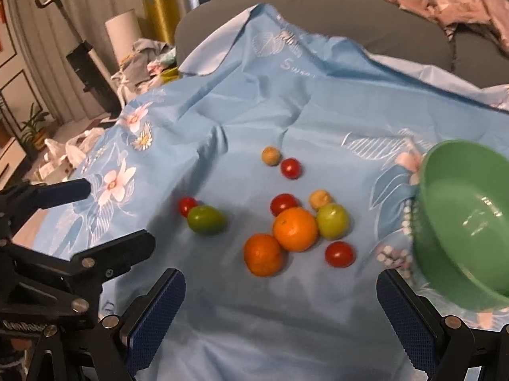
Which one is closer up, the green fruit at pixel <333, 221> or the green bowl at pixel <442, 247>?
The green bowl is closest.
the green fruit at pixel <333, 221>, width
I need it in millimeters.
Close to 35 mm.
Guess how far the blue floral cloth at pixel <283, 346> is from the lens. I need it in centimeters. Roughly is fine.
17 cm, roughly.
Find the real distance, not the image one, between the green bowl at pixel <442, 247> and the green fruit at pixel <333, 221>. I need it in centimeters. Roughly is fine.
11 cm
